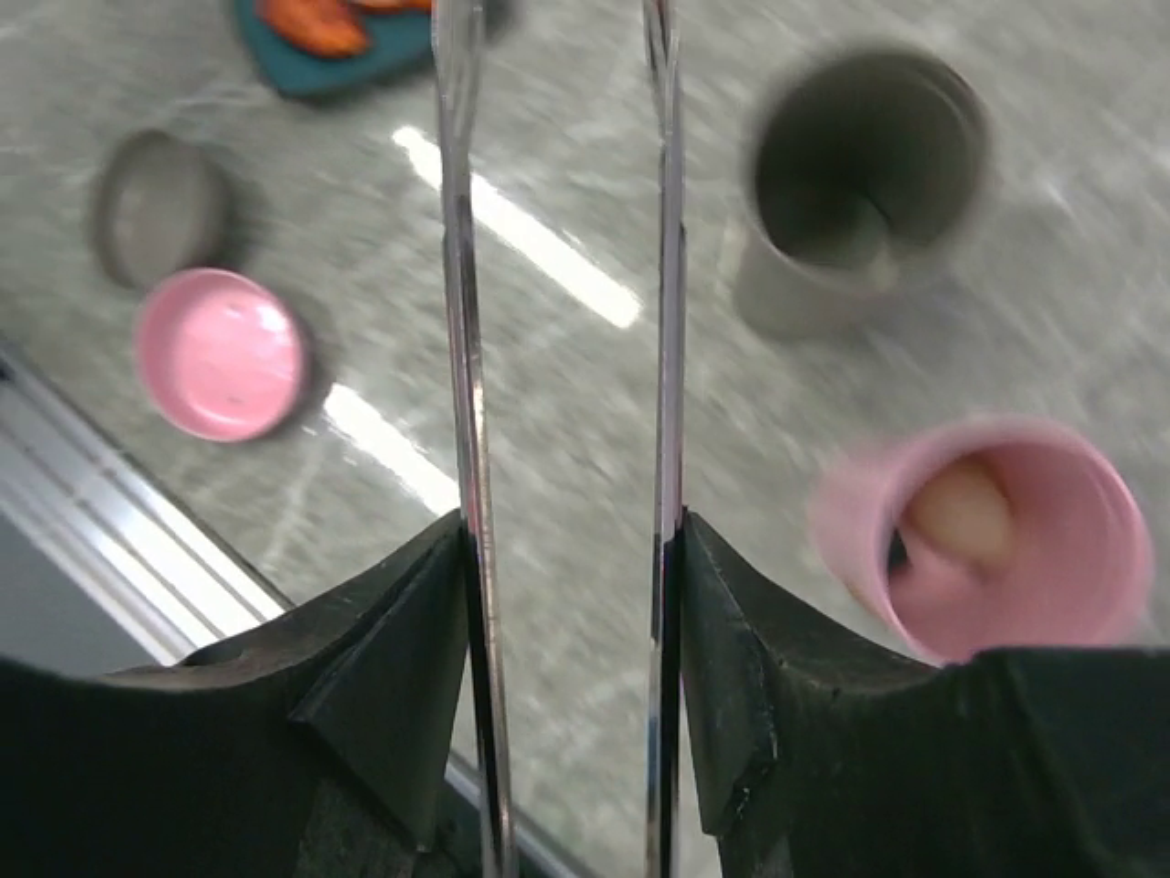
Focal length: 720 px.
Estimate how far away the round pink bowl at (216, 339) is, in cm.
47.3
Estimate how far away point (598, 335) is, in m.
0.47
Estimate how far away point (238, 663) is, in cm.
7.3
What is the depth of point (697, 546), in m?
0.12
